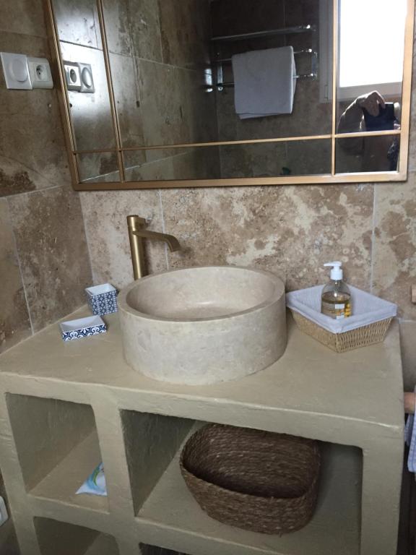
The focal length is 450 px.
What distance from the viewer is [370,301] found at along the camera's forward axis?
3.74 ft

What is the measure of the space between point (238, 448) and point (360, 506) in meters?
0.33

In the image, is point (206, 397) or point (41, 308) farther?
point (41, 308)

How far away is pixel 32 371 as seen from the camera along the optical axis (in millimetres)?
1068

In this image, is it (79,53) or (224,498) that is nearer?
(224,498)

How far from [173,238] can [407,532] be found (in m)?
1.03

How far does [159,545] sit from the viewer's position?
106 cm

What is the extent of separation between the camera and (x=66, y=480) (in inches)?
47.2

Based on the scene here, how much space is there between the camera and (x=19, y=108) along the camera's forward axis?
3.85ft

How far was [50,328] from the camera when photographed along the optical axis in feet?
4.25

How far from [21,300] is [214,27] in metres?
0.88

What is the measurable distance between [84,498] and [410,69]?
49.7 inches

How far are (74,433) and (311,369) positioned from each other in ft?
2.49

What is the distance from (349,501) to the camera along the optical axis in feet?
3.50

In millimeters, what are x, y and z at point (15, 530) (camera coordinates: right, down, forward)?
(-523, 685, 1231)

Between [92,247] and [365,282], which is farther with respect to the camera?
[92,247]

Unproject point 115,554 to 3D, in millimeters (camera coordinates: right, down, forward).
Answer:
(-285, 856, 1402)

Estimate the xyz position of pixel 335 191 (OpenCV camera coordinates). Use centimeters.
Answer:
(32, -22, 114)

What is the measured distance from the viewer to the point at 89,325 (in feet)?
4.13

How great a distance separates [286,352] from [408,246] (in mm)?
408

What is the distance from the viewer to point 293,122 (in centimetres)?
116

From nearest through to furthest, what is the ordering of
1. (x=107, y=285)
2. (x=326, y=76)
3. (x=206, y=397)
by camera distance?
1. (x=206, y=397)
2. (x=326, y=76)
3. (x=107, y=285)

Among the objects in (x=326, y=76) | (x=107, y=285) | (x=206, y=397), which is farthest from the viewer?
(x=107, y=285)
